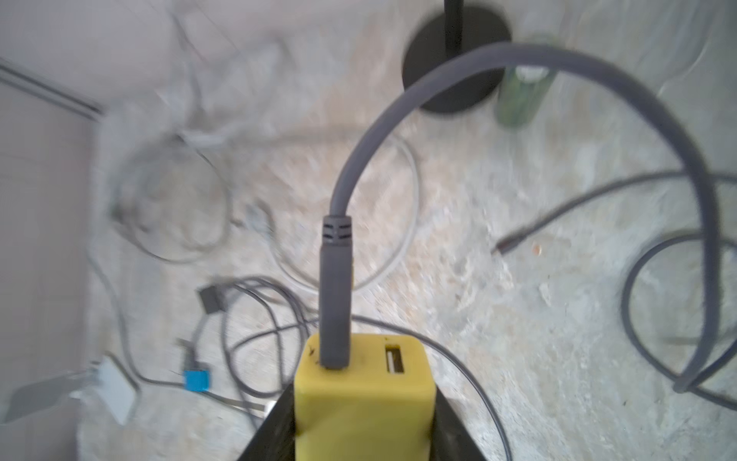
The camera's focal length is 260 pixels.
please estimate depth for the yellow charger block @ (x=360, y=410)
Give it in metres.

0.073 m.

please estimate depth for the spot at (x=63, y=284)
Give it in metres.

0.525 m.

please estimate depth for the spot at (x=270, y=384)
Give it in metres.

0.365 m.

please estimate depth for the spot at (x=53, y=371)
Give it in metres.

0.510 m.

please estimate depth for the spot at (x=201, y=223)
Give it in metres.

0.438 m.

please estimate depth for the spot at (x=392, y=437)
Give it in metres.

0.075 m.

